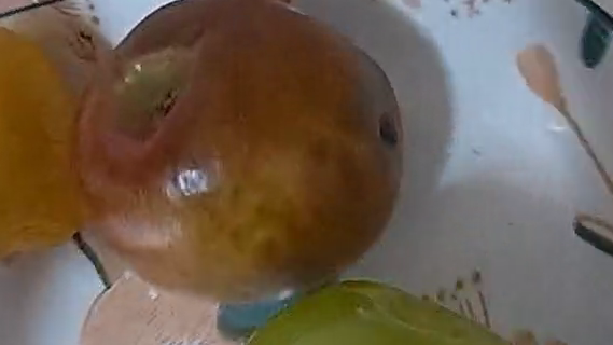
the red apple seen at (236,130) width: 6 cm.
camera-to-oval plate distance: 14 cm.
